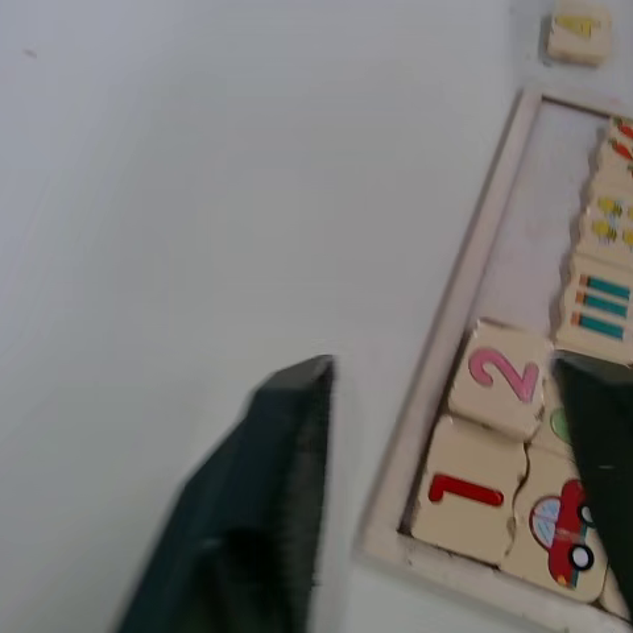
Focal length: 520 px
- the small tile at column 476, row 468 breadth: 25 mm
